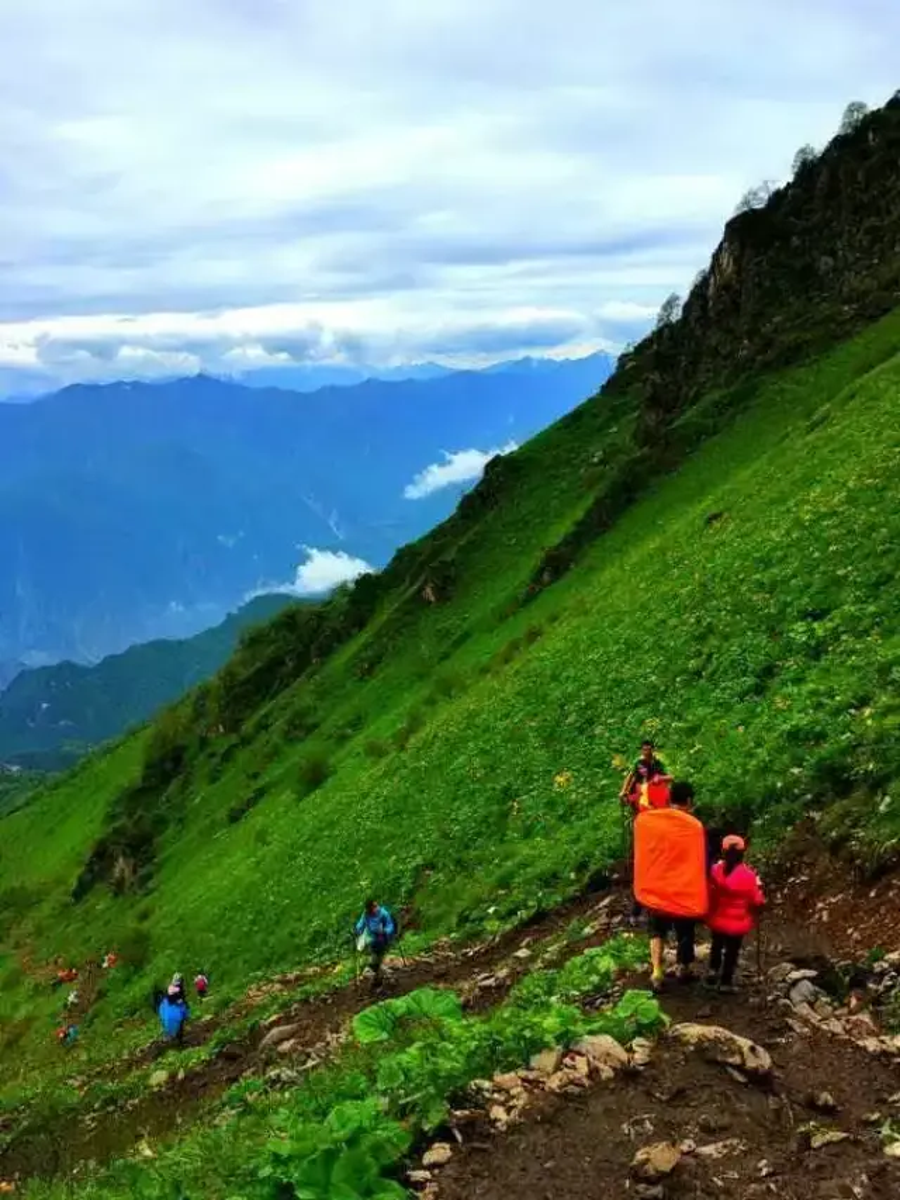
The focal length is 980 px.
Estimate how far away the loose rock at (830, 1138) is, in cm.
828.1
